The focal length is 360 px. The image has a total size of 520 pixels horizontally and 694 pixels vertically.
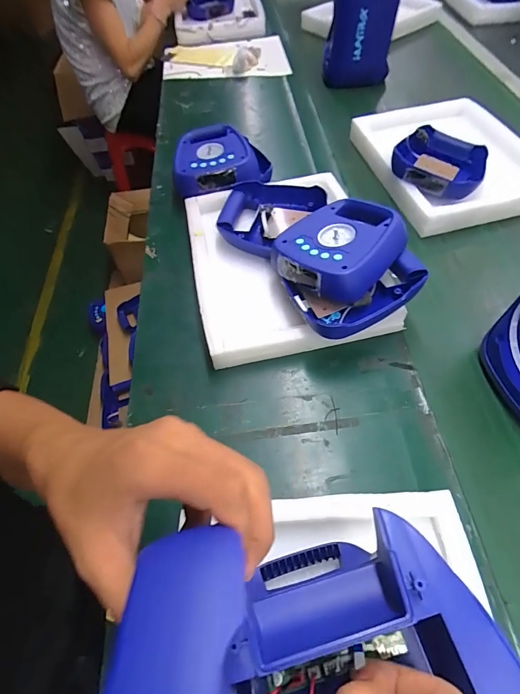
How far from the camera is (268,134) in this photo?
0.84 m

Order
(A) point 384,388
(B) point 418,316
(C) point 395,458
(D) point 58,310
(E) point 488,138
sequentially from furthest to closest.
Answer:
(D) point 58,310
(E) point 488,138
(B) point 418,316
(A) point 384,388
(C) point 395,458

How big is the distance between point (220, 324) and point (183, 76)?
38.28 inches

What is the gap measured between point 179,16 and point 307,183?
950mm

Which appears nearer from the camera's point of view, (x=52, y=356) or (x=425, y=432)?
(x=425, y=432)

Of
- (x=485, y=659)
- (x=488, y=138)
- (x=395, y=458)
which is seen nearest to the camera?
(x=485, y=659)

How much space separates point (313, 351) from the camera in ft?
1.74

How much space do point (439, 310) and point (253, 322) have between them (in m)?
0.35

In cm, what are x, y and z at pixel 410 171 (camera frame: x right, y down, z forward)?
(27.6, -32.0, 65.7)

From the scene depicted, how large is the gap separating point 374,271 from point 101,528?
403 millimetres

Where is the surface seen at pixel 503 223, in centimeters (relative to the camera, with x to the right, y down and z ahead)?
(46.7, -23.6, 68.2)

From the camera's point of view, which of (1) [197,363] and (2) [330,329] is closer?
(2) [330,329]

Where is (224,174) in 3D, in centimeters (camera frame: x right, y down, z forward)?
(-6.4, -31.3, 65.8)

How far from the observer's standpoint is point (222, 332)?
0.51m

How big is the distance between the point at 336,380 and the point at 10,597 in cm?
39.8

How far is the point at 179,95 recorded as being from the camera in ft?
3.19

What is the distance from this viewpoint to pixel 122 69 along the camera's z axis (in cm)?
121.8

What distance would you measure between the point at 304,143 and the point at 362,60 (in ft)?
1.23

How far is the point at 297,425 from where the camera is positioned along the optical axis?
1.549ft

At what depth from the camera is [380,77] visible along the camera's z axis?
0.99m

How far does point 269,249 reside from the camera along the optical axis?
57.0cm

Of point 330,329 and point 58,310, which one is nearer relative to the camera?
point 330,329

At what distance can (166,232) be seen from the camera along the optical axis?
69.9 centimetres
